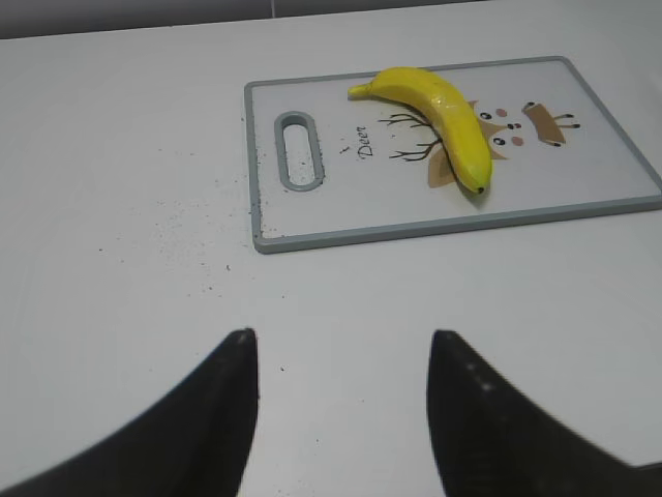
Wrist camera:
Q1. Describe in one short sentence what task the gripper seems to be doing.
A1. The gripper seems to be about to pick up the banana from the cutting board, or to have just placed it there.

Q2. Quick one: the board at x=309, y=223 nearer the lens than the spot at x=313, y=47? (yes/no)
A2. Yes

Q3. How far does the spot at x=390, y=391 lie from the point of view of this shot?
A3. About 13.5 inches

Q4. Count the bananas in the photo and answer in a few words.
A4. One banana

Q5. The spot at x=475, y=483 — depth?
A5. About 3.4 inches

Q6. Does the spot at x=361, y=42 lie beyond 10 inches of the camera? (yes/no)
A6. Yes

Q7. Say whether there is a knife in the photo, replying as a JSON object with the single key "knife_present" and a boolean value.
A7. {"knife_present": false}

